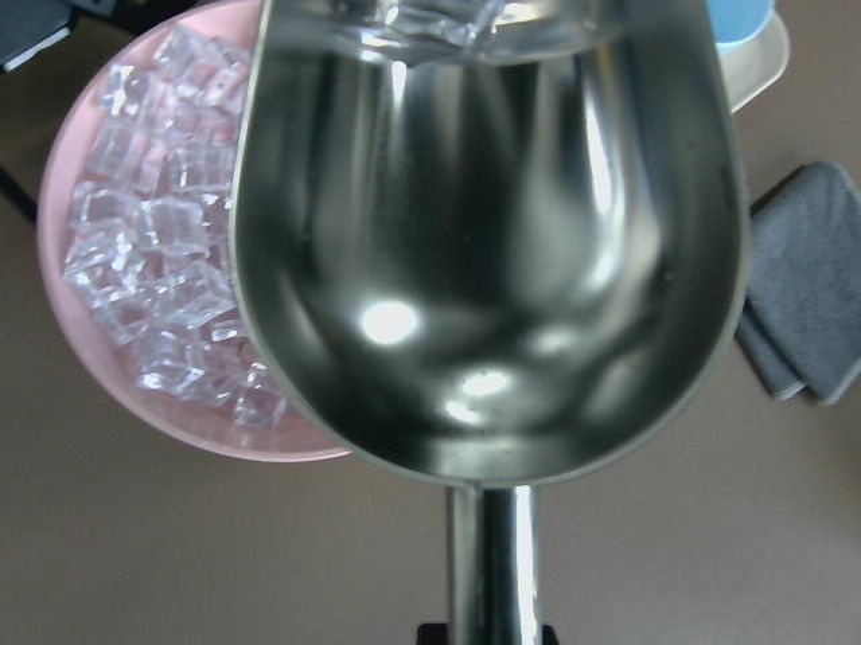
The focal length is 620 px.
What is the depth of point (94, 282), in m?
0.259
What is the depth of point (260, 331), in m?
0.114
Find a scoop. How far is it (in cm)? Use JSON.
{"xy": [489, 254], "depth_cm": 13.6}
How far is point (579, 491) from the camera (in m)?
0.357
